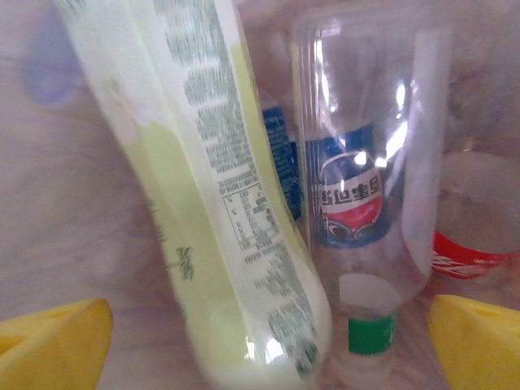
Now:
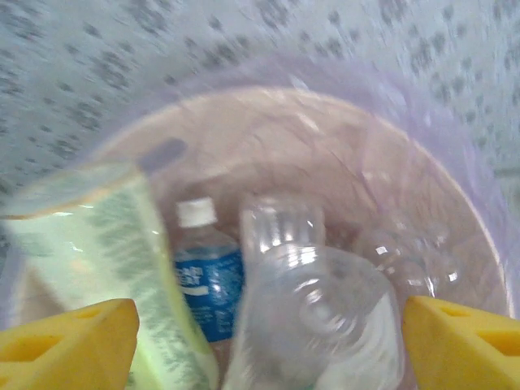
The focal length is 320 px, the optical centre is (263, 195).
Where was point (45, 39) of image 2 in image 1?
out of view
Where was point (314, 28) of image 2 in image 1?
out of view
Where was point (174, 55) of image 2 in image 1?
out of view
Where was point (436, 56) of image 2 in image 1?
out of view
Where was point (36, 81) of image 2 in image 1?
out of view
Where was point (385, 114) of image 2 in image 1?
out of view
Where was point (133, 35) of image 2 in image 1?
out of view
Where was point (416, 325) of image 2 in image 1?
on the gripper
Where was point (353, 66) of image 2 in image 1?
out of view
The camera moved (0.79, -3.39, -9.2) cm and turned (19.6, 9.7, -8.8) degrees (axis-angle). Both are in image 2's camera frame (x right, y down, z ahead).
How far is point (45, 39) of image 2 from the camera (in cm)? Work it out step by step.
Same point in image 1: out of view, so can't triangulate
Depth by eye: about 30.0 cm
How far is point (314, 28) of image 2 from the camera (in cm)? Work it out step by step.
Same point in image 1: out of view, so can't triangulate
Depth by eye: about 31.6 cm
